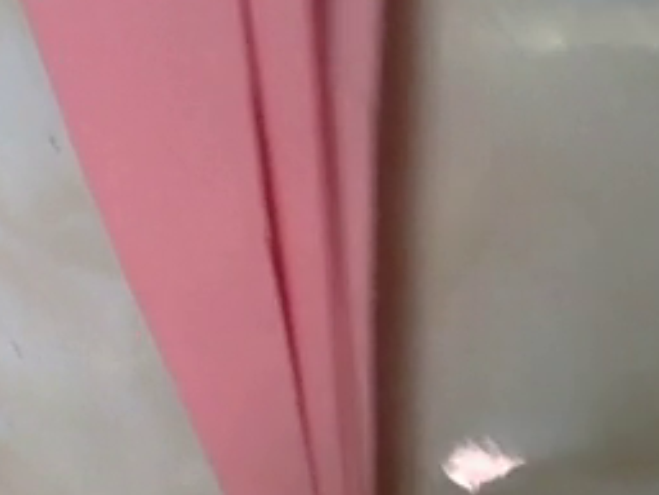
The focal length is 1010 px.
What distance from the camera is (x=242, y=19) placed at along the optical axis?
0.077 m

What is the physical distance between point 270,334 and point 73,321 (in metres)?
0.026

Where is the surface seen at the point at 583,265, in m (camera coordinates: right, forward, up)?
(0.016, 0.064, -0.001)

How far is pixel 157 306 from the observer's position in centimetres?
8.7

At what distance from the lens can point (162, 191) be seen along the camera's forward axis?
0.084m

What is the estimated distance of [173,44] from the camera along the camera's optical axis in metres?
0.081

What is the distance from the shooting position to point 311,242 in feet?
0.246

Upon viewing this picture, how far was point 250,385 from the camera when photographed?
8.2cm

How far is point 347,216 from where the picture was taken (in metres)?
0.073

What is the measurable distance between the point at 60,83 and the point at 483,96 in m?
0.041

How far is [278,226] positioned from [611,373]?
0.028 metres

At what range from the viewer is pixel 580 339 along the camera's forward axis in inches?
2.55

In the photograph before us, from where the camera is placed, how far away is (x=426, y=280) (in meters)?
0.071

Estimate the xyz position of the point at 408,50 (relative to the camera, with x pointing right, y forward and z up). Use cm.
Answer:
(0.5, 7.0, 1.3)

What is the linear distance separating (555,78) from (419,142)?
10 millimetres

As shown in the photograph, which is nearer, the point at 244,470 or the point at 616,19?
the point at 616,19

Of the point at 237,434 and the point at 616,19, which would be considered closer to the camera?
the point at 616,19

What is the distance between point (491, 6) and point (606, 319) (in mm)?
21

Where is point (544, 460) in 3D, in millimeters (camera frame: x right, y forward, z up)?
(14, 67, -14)

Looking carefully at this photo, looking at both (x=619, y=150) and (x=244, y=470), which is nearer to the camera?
(x=619, y=150)
